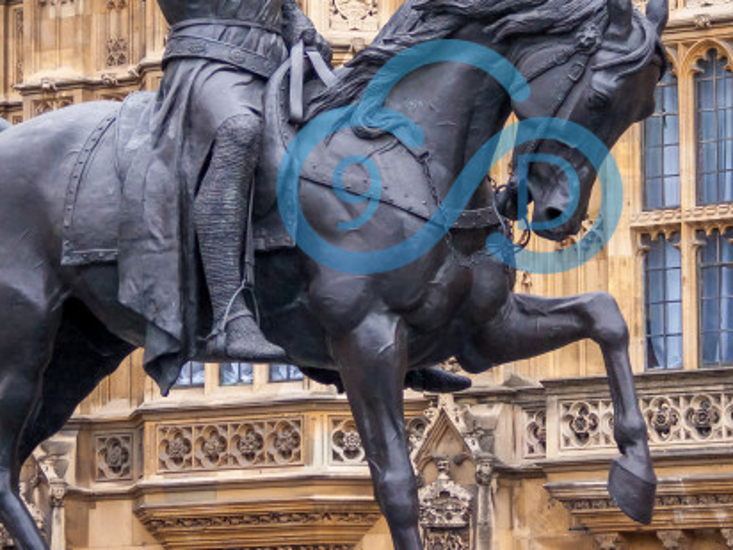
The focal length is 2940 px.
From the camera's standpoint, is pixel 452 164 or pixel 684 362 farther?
pixel 684 362

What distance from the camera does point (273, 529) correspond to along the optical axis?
29.1 m

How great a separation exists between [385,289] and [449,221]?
342mm

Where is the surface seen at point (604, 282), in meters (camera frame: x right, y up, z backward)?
(2.31, -0.07, -28.54)

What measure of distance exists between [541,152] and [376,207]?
634 millimetres

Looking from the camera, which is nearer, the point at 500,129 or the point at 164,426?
the point at 500,129

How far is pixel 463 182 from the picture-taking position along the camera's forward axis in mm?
10739

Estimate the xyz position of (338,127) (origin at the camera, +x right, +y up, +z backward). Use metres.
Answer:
(-0.10, 0.55, -10.92)

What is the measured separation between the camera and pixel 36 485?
99.6ft

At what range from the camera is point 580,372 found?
93.5ft

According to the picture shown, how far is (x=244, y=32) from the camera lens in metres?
11.4

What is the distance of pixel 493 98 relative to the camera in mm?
10818

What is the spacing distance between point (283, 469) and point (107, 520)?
7.85ft

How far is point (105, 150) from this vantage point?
1135cm

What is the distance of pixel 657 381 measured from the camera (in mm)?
27419

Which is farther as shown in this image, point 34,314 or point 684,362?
point 684,362

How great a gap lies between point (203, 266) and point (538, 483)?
17.5m

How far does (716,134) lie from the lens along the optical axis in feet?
93.4

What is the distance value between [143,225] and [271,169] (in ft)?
1.73

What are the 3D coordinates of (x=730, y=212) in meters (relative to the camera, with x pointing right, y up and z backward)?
(3.50, 0.60, -28.16)

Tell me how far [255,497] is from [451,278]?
18.3 m
